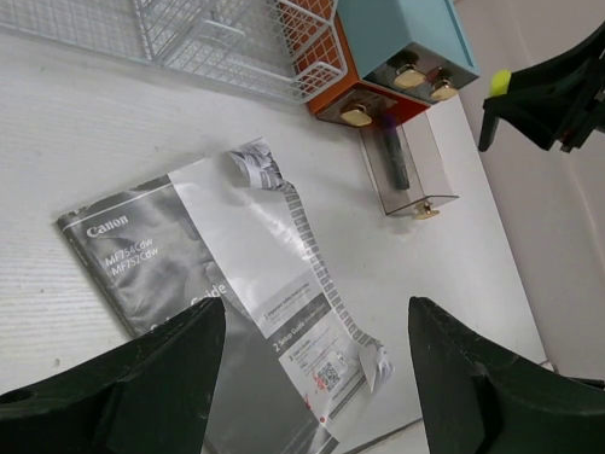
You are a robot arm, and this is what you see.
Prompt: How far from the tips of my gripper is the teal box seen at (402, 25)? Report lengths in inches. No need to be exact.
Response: Around 16 inches to the teal box seen at (402, 25).

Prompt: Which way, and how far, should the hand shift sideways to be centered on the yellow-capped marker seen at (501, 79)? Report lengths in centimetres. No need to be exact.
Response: Just about 18 centimetres to the right.

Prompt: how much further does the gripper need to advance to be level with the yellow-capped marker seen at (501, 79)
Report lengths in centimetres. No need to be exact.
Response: 35 centimetres forward.

